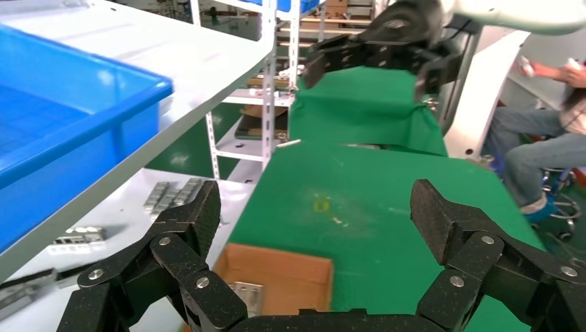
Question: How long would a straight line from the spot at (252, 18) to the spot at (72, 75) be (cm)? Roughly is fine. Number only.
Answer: 662

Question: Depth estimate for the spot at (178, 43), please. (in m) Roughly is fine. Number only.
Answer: 0.60

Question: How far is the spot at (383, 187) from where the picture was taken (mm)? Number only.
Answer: 733

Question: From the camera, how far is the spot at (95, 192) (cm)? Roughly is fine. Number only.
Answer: 25

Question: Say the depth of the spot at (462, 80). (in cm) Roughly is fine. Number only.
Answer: 170

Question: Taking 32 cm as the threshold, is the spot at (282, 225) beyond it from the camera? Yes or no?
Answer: Yes

